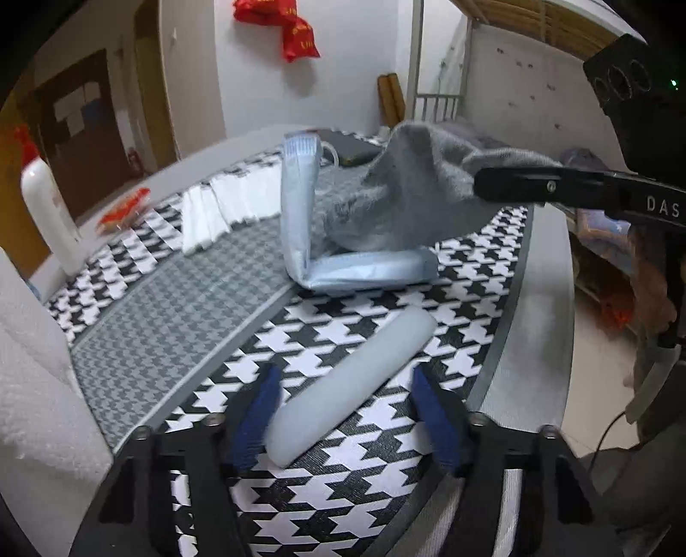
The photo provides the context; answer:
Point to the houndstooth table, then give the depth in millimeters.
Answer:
[343, 505], 84 millimeters

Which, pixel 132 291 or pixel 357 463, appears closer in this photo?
pixel 357 463

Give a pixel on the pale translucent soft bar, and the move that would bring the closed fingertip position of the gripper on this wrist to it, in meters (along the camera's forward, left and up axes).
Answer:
(349, 381), offset (-0.018, -0.002, -0.002)

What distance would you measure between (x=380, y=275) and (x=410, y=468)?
0.320 feet

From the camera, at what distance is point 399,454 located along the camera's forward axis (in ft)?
0.324

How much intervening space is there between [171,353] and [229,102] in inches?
51.59

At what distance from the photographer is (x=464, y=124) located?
53.66 inches

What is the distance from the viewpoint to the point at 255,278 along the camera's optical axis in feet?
0.544

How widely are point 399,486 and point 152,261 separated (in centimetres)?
23.6

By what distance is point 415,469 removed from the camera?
0.094 m

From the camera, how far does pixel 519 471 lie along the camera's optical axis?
0.086 metres

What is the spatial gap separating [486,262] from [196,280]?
0.700 ft

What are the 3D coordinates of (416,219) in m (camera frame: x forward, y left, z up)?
(0.129, -0.037, 0.041)

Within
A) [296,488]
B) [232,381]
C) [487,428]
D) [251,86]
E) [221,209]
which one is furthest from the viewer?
[251,86]

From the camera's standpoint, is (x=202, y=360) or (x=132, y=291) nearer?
(x=202, y=360)

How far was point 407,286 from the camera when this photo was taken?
162 mm

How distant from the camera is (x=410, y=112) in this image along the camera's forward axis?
3.400 ft

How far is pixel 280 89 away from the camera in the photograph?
1056mm

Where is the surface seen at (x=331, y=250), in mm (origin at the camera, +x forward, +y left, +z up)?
(183, 9, 34)
